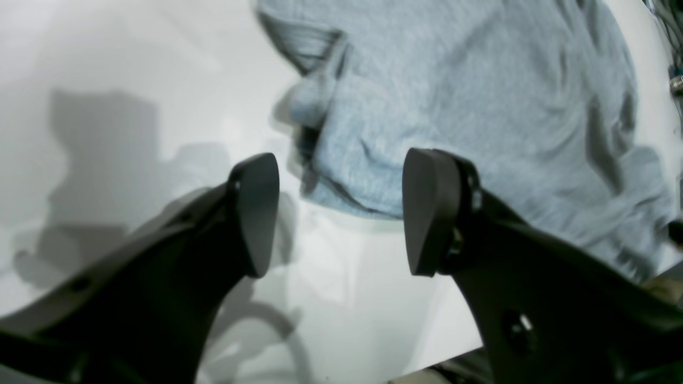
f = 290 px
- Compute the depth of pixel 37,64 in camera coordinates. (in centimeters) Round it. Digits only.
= 14
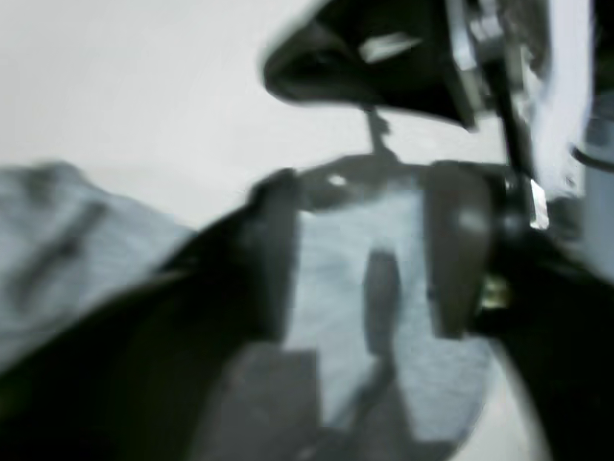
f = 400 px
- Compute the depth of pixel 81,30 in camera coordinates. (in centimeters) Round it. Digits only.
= 27
